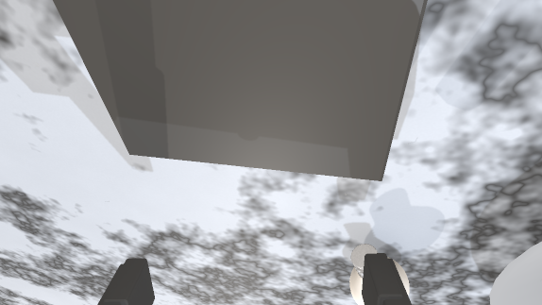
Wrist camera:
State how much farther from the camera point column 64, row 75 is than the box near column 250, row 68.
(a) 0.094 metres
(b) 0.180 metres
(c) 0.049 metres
c

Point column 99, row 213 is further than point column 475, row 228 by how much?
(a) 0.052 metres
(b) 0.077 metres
a

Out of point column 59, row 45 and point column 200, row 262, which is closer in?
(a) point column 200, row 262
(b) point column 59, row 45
b

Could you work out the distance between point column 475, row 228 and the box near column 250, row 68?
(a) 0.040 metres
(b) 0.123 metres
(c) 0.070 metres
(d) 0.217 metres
b

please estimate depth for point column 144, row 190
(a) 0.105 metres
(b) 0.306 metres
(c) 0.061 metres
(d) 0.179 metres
d

